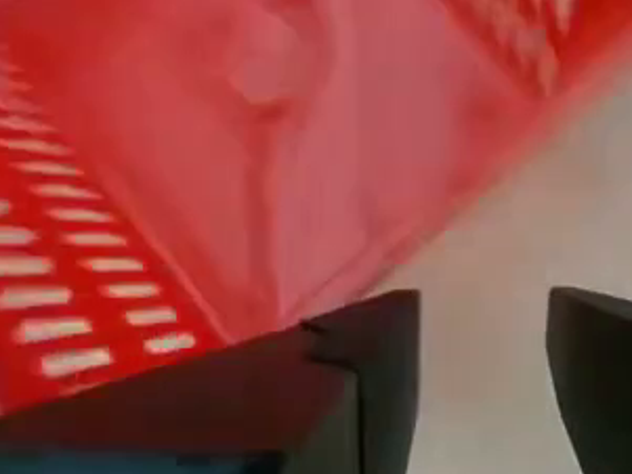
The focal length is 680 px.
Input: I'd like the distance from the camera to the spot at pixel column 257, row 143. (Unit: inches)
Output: Estimated at 6.8 inches.
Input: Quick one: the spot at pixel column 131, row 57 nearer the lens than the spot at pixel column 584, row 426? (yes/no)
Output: No.
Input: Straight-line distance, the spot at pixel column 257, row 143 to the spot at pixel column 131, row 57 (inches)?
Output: About 1.7 inches, straight-line.
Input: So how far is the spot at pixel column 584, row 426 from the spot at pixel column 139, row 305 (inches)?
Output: My estimate is 4.5 inches.
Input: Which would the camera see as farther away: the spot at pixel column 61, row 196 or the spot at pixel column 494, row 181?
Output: The spot at pixel column 61, row 196 is farther.
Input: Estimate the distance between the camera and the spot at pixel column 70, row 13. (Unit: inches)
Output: It's 7.7 inches away.
